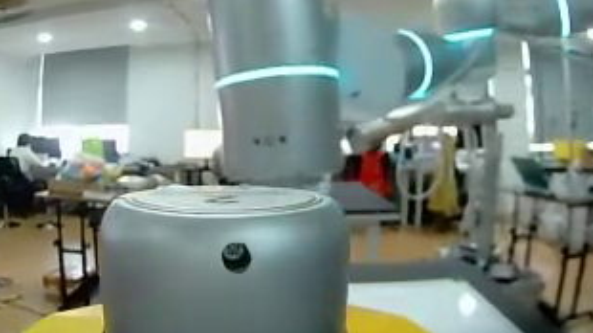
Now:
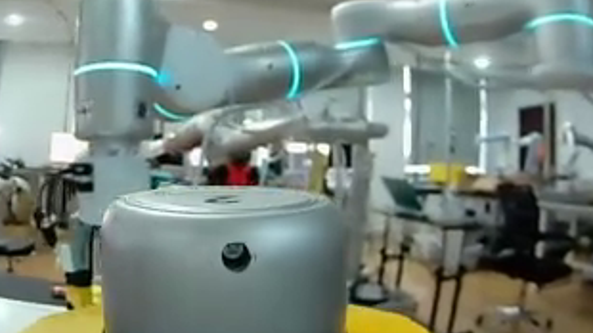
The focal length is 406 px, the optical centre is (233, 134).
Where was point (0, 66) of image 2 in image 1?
[126, 70]
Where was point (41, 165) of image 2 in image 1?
[175, 162]
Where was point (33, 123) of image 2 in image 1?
[165, 122]
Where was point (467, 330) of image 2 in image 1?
[589, 309]
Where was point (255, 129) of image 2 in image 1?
[396, 116]
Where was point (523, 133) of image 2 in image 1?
out of view
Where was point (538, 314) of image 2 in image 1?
out of view
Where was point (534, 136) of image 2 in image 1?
out of view
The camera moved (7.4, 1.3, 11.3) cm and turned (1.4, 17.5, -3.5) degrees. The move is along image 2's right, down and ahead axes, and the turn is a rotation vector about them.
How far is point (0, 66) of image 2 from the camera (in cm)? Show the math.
Same point in image 1: (126, 70)
Lens distortion: too large to triangulate
Depth by eye ≈ 453.8 cm
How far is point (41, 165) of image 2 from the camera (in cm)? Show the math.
Same point in image 1: (175, 162)
Lens distortion: too large to triangulate
Depth by eye ≈ 460.2 cm
